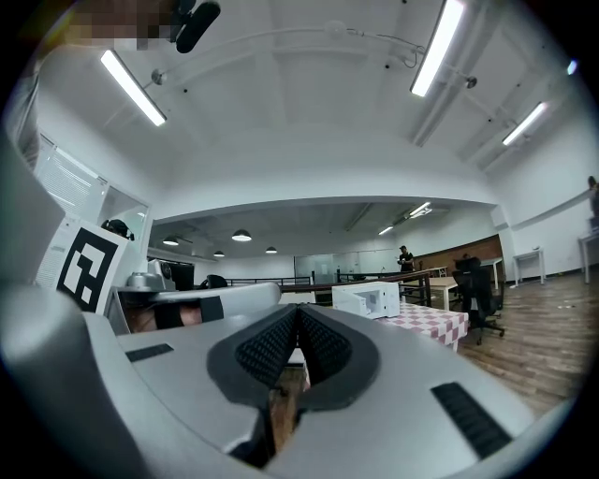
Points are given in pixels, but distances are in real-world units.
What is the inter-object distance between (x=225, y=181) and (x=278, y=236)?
4406 millimetres

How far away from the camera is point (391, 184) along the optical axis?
6.358ft

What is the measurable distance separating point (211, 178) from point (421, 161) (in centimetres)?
393.6

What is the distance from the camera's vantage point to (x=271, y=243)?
250.12 inches

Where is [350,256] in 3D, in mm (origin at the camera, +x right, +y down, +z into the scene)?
(2274, 918, 6197)

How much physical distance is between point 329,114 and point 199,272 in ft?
26.265

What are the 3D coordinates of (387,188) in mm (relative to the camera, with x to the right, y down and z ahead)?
(1348, -744, 1919)

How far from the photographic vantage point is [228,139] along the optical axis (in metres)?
2.277

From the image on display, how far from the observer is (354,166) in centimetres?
205.7

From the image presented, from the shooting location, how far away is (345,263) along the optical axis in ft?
20.153

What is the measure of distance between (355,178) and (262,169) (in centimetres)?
145.6

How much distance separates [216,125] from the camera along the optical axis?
201.2 centimetres

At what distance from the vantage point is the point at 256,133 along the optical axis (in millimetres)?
2275

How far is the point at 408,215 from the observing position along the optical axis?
4.328 m

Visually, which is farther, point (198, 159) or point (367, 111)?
point (198, 159)

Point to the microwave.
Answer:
(367, 297)

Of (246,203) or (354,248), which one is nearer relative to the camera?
(246,203)

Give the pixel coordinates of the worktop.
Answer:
(432, 320)

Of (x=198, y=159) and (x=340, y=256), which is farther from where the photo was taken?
(x=340, y=256)
